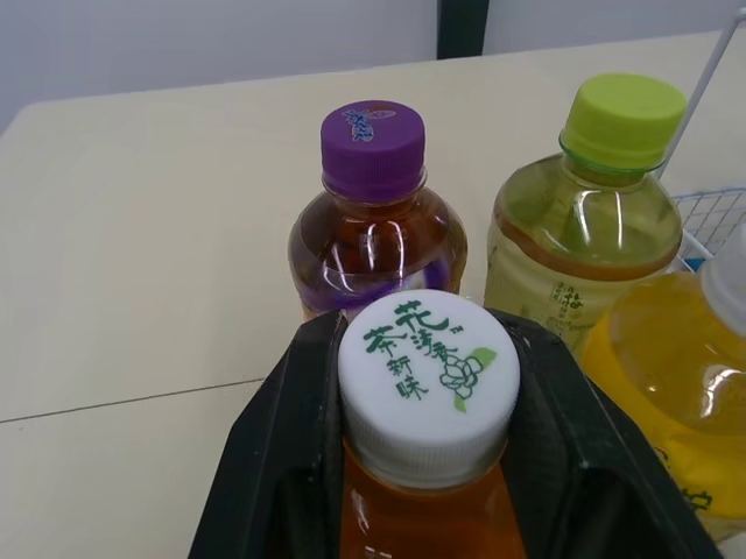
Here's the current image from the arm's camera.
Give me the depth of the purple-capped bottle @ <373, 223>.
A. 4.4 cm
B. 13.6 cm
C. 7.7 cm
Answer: B
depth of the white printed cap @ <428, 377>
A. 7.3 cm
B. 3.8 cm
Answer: A
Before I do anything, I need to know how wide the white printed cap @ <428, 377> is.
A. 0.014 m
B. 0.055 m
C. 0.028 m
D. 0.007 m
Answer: C
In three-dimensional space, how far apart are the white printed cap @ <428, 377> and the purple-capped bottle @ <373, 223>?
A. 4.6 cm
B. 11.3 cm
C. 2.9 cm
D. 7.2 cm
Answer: D
